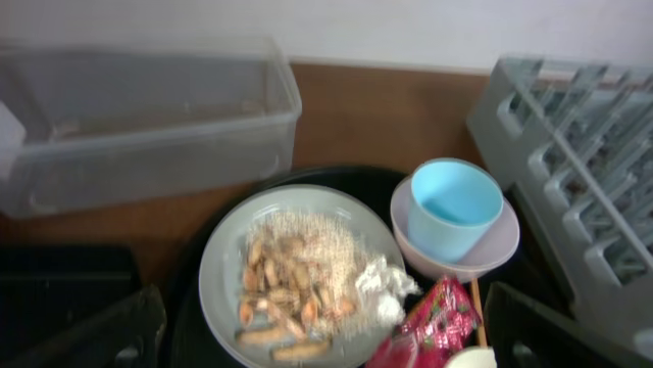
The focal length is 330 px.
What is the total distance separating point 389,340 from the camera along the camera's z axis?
25.3 cm

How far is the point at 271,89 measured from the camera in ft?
1.502

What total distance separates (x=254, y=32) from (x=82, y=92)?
10.64 inches

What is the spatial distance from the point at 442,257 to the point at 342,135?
23.1 centimetres

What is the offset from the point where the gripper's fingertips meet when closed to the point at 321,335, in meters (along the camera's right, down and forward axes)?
(-0.003, 0.091, 0.178)

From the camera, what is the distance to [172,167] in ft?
1.100

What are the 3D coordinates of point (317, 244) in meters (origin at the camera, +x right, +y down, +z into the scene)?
(-0.009, 0.057, 0.317)

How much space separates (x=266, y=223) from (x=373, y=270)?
120mm

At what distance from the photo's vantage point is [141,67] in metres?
0.424

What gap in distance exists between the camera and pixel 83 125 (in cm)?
42.9

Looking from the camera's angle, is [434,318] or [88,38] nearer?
[434,318]

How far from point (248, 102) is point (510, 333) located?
47.2 centimetres

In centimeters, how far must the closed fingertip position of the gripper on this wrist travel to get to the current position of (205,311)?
20.9

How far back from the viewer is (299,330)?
267mm

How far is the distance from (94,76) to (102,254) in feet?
0.821

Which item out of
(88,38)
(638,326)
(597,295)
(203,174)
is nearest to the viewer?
(638,326)

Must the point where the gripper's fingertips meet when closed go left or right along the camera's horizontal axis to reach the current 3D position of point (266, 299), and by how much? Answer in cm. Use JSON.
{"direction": "left", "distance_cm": 4.9}

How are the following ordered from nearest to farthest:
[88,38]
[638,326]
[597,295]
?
1. [638,326]
2. [597,295]
3. [88,38]

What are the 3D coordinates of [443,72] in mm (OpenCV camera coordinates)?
(215, -210, 612)

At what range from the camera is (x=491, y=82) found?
45.5 centimetres

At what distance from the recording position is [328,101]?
51.7 cm

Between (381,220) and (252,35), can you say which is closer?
(381,220)

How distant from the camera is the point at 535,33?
0.572m

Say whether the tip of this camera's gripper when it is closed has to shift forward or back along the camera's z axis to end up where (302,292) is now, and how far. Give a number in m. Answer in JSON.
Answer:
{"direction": "forward", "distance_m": 0.188}

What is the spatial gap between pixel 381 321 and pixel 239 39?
0.381 metres

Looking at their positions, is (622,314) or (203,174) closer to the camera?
(622,314)

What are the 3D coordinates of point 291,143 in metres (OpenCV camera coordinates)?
(-0.039, -0.045, 0.363)
